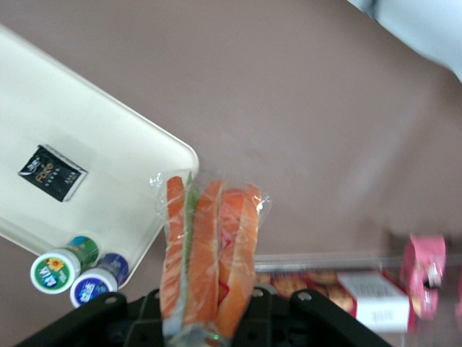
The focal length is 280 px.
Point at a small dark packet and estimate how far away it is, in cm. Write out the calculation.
Position in the image: (48, 170)
Endpoints: (41, 189), (64, 156)
Size in pixels = sqrt((64 - 41)^2 + (189 - 156)^2) = 40 px
Actual size: about 5.6 cm
Depth = focal length * actual size / size in pixels = 280 * 5.6 / 40 = 39.2 cm
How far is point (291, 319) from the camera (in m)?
0.100
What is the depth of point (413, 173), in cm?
47.7
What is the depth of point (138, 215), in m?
0.438
